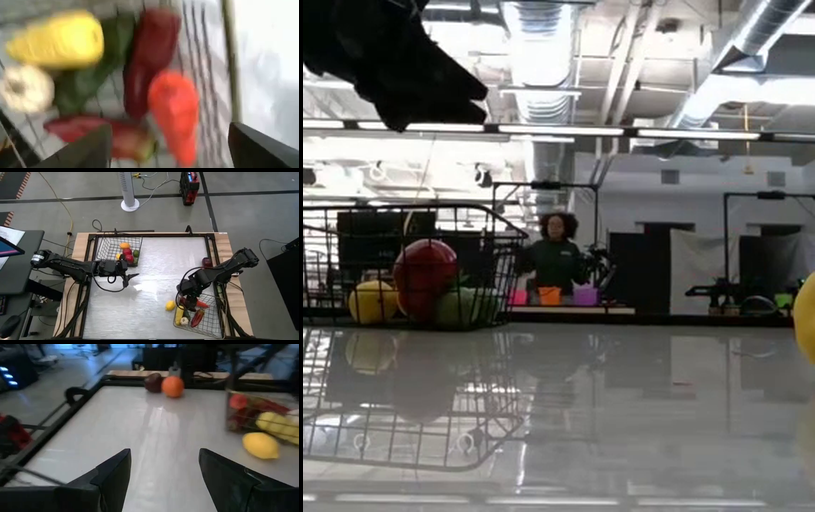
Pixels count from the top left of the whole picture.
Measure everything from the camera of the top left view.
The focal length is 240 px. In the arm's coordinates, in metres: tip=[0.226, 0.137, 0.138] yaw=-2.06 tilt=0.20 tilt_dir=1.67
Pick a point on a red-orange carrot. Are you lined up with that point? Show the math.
Red-orange carrot: pixel (173, 112)
Going straight down, the gripper lands at: (183, 50)
Gap right in the picture ≈ -0.004 m
Gap up in the picture ≈ -0.036 m
Picture right, in the arm's axes = (cos(yaw), sin(yaw)) = (cos(-2.06), sin(-2.06)) = (-0.470, -0.883)
Picture up, in the arm's axes = (-sin(yaw), cos(yaw)) = (0.883, -0.470)
Move = gap right × picture right + gap up × picture up = -0.004 × (-0.470, -0.883) + (-0.036) × (0.883, -0.470) = (-0.030, 0.020) m
Goal = tip + move = (0.226, 0.137) + (-0.030, 0.020) = (0.196, 0.157) m
Length of the move = √((-0.030)² + 0.020²) = 0.036 m
Lined up (within 0.02 m)? 0.036 ≥ 0.02, so no
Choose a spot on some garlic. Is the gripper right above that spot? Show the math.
Garlic: pixel (25, 88)
Going straight down, the gripper lands at: (183, 50)
Gap right in the picture ≈ -0.120 m
Gap up in the picture ≈ -0.016 m
Picture right, in the arm's axes = (cos(yaw), sin(yaw)) = (cos(-2.06), sin(-2.06)) = (-0.470, -0.883)
Picture up, in the arm's axes = (-sin(yaw), cos(yaw)) = (0.883, -0.470)
Move = gap right × picture right + gap up × picture up = -0.120 × (-0.470, -0.883) + (-0.016) × (0.883, -0.470) = (0.042, 0.113) m
Goal = tip + move = (0.226, 0.137) + (0.042, 0.113) = (0.268, 0.250) m
Length of the move = √(0.042² + 0.113²) = 0.121 m
Lined up (within 0.02 m)? 0.121 ≥ 0.02, so no
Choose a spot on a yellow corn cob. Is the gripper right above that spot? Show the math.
Yellow corn cob: pixel (60, 39)
Going straight down, the gripper lands at: (183, 50)
Gap right in the picture ≈ -0.083 m
Gap up in the picture ≈ 0.024 m
Picture right, in the arm's axes = (cos(yaw), sin(yaw)) = (cos(-2.06), sin(-2.06)) = (-0.470, -0.883)
Picture up, in the arm's axes = (-sin(yaw), cos(yaw)) = (0.883, -0.470)
Move = gap right × picture right + gap up × picture up = -0.083 × (-0.470, -0.883) + 0.024 × (0.883, -0.470) = (0.060, 0.062) m
Goal = tip + move = (0.226, 0.137) + (0.060, 0.062) = (0.286, 0.199) m
Length of the move = √(0.060² + 0.062²) = 0.086 m
Lined up (within 0.02 m)? 0.086 ≥ 0.02, so no
